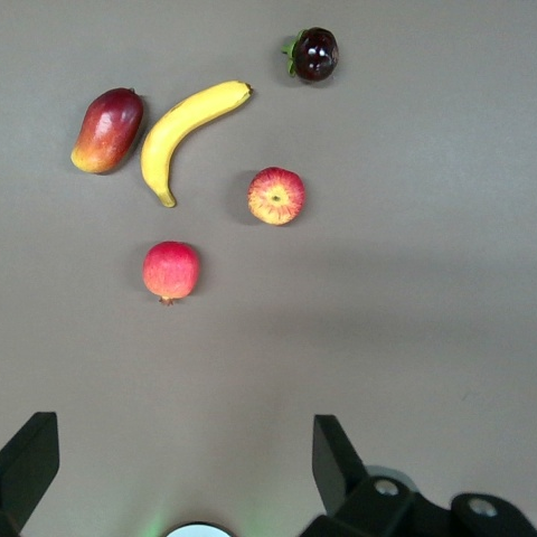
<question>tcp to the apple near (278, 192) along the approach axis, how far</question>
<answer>15.5 inches.</answer>
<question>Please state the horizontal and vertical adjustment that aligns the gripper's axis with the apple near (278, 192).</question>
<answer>Right: 3.6 inches, then up: 5.1 inches.</answer>
